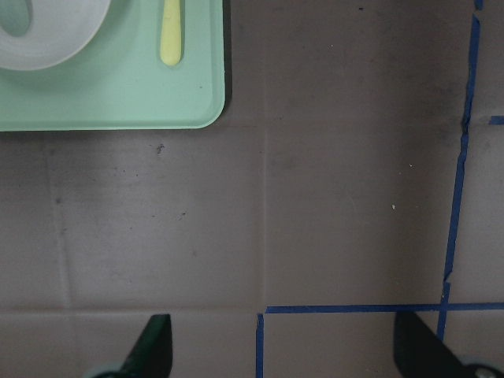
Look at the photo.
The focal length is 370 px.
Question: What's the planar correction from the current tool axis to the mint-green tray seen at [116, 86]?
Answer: left 6.5 inches and up 5.8 inches

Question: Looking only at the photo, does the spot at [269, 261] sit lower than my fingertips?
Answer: no

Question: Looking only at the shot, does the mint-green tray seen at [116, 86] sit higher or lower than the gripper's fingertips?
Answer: higher

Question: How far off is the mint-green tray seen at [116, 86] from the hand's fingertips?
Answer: 13.4 inches

